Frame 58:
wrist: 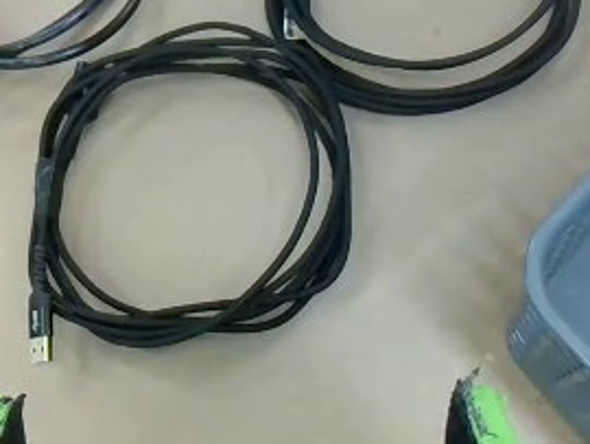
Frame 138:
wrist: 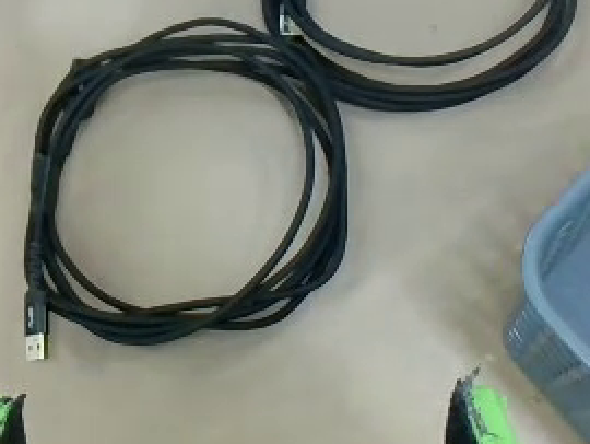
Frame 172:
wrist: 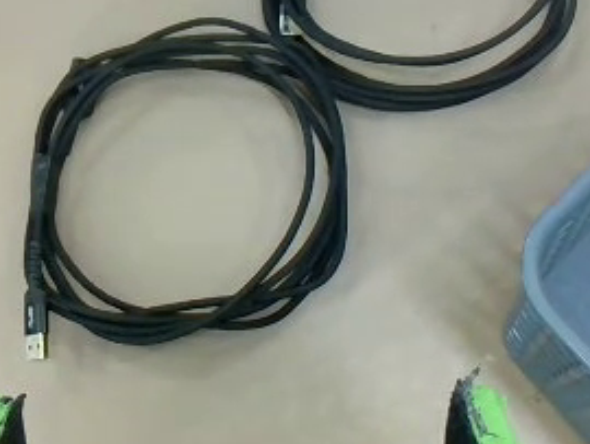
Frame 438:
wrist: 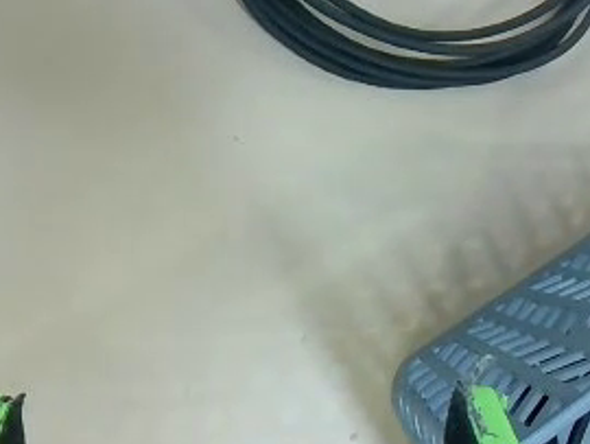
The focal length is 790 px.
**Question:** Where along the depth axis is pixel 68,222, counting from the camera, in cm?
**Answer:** 29.1 cm.

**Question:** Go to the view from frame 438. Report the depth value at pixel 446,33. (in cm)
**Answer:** 29.8 cm.

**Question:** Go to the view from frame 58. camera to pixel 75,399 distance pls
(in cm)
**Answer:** 37.4 cm.

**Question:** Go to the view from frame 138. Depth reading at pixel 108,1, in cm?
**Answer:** 43.5 cm.

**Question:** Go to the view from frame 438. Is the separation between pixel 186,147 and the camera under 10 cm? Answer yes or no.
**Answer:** No.

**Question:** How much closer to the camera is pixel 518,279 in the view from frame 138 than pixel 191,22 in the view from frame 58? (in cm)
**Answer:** 6.0 cm.

